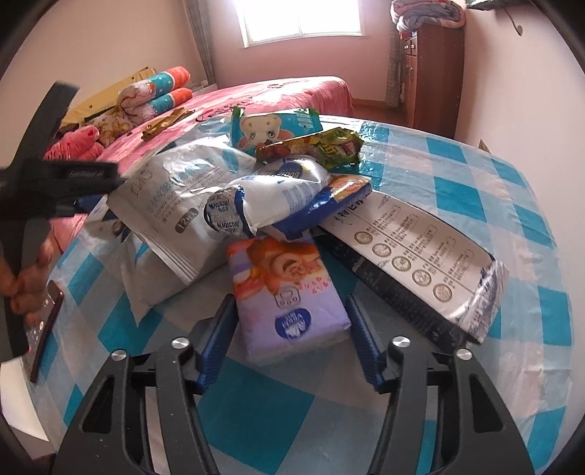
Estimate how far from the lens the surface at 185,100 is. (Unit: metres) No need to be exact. I'd say 1.67 m.
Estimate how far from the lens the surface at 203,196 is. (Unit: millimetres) Looks like 133 mm.
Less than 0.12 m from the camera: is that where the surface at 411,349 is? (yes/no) Yes.
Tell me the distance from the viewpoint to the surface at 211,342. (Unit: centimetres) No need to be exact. That's 8 cm.
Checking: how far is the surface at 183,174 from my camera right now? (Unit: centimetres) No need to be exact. Around 13 cm.
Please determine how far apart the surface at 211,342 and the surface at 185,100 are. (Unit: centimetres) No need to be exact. 235 cm
